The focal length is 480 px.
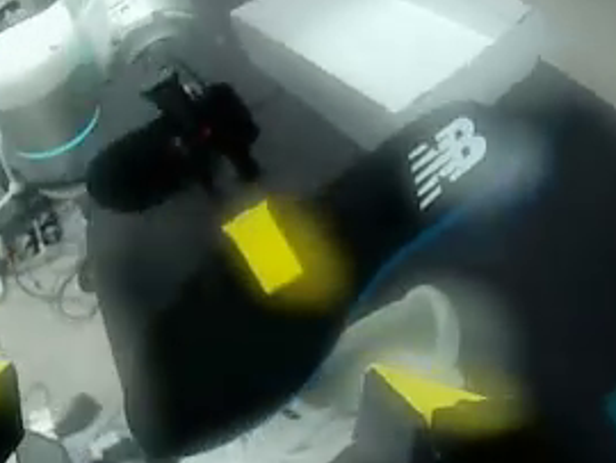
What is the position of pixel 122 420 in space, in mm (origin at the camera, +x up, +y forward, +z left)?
(-508, 1129, 462)

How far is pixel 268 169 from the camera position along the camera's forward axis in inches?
24.87

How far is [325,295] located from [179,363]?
8.0cm

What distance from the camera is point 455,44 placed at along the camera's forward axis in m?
0.540

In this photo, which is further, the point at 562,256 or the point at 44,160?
the point at 562,256

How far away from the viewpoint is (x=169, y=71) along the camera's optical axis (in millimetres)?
278

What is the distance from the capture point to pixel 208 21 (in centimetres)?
90.8

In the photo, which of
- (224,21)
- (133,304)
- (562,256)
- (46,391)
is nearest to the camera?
(562,256)

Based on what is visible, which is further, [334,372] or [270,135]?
[270,135]

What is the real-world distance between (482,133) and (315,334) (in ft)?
0.434

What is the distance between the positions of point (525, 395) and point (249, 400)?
0.311m

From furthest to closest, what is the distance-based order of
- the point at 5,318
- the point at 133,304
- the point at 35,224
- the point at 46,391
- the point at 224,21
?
1. the point at 35,224
2. the point at 5,318
3. the point at 46,391
4. the point at 224,21
5. the point at 133,304

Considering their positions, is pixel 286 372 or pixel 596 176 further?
pixel 596 176

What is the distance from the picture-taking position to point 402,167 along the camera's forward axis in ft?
0.778

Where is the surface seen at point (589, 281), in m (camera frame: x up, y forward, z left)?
(-0.056, 0.439, -0.298)

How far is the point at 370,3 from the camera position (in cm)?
64.6

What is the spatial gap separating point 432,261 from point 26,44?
44.2 cm

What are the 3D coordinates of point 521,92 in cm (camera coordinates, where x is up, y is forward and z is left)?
(17.8, 59.3, -29.9)

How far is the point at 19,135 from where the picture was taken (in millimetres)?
355

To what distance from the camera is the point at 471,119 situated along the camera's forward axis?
9.51 inches

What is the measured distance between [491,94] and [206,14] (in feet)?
2.087

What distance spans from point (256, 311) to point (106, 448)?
109.7 cm

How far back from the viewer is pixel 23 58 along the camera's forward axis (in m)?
0.322
